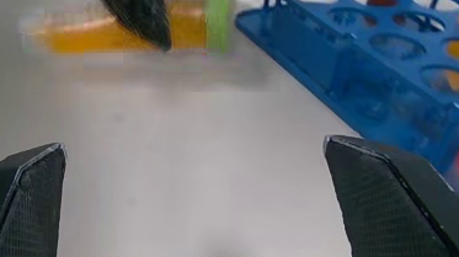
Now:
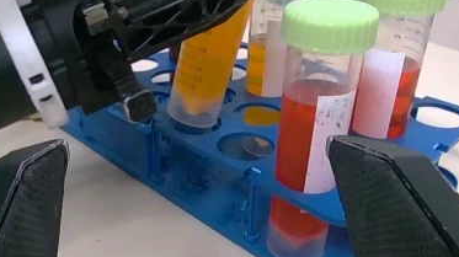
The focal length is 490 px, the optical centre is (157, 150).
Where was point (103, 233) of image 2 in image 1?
[277, 136]
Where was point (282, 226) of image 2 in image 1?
out of view
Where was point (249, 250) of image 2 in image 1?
hidden
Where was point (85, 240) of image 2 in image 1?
[259, 138]
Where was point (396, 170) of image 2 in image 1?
on the gripper
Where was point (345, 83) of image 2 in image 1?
out of view
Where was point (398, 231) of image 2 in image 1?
on the gripper
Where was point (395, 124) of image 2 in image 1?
out of view
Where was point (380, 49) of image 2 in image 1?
out of view
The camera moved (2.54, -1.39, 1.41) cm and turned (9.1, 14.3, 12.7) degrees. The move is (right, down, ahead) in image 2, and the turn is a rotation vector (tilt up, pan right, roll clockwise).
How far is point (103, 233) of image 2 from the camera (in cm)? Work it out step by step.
Same point in image 1: (277, 136)
Lens distortion: small
Without the rotation = (277, 136) rotated by (-9.1, -14.3, -12.7) degrees = (156, 201)
Parallax in x = 156 - 103 = 53 px
Pixels from centre = 156 - 157 = -1 px
Depth = (focal length * move right - pixels from centre * move ahead) / parallax = (490 * 2.54 - (-1) * 1.41) / 53 = (1244.6 - (-1.41)) / 53 = 1246.01 / 53 = 23.5 cm
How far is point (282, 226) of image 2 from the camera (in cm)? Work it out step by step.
Same point in image 1: out of view, so can't triangulate
Depth by eye ~ 21.0 cm
